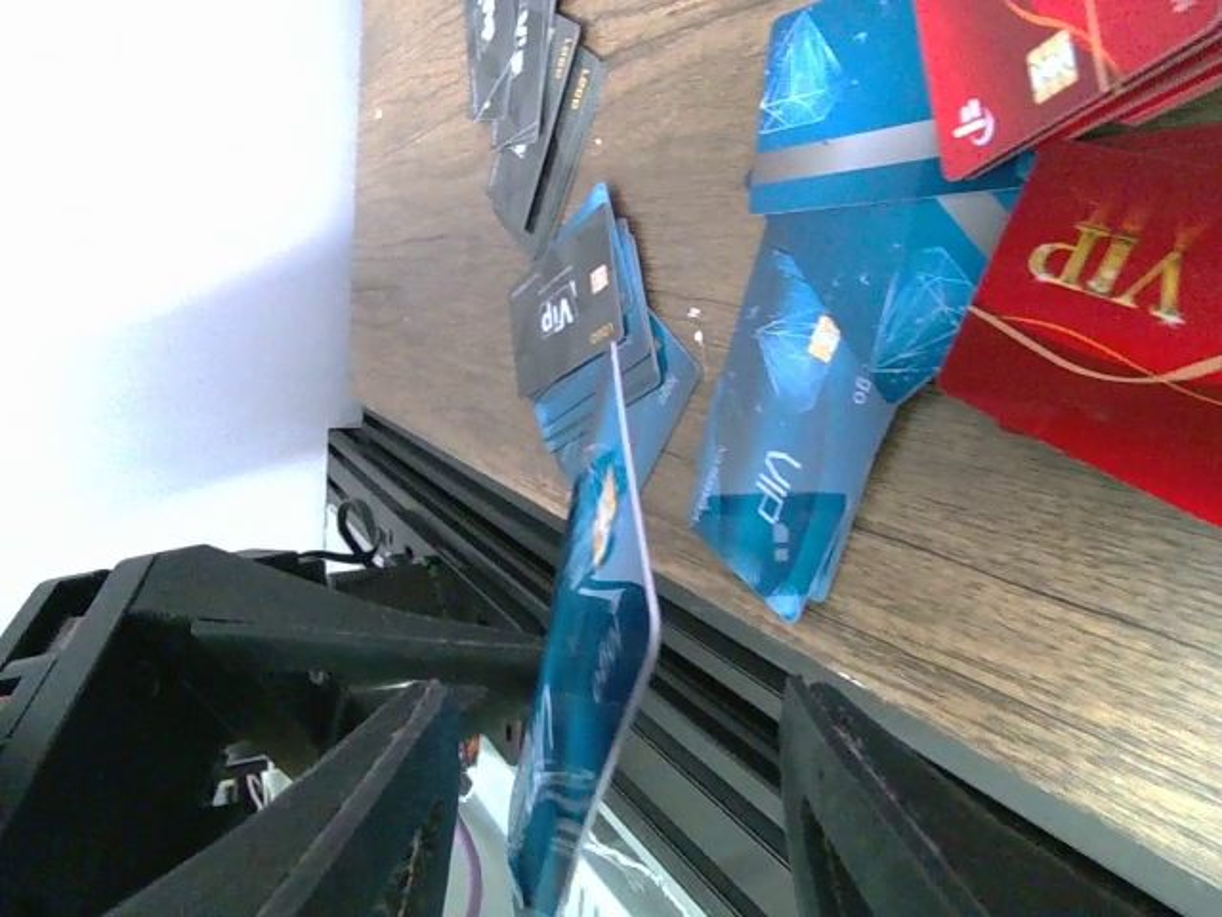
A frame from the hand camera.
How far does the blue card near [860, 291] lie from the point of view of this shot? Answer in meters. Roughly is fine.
It's roughly 0.18 meters from the lens.

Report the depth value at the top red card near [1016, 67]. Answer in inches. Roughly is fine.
It's roughly 6 inches from the lens.

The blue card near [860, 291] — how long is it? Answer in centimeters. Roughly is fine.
Estimated 11 centimeters.

